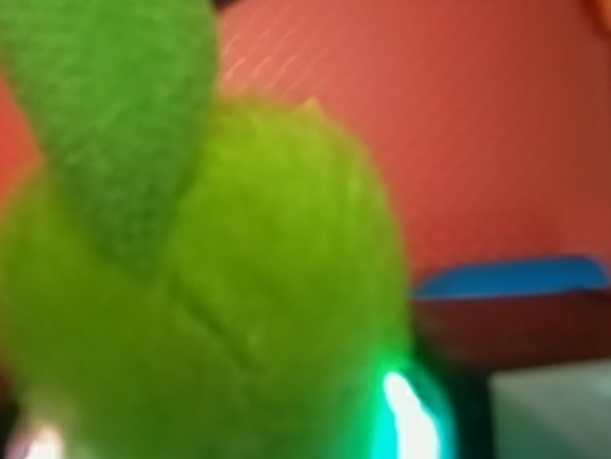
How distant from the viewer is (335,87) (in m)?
0.253

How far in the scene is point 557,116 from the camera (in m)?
0.273

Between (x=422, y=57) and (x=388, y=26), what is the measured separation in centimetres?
2.1

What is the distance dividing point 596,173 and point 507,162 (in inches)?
1.80

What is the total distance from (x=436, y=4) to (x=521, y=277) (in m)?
0.128

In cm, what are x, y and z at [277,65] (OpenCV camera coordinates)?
(-1.2, -7.3, 24.7)

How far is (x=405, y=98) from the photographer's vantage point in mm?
258

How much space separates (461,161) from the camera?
265 mm

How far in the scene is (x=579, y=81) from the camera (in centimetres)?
27.4

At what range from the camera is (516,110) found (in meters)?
0.268

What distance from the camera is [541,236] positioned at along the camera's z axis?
0.899 feet

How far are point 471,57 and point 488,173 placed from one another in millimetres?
54

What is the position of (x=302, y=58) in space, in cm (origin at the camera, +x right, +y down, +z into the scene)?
(0.0, -7.6, 24.9)

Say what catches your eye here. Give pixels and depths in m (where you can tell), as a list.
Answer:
- red tray (427,111): 0.261 m
- green animal (178,280)

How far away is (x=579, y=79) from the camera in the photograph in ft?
0.898
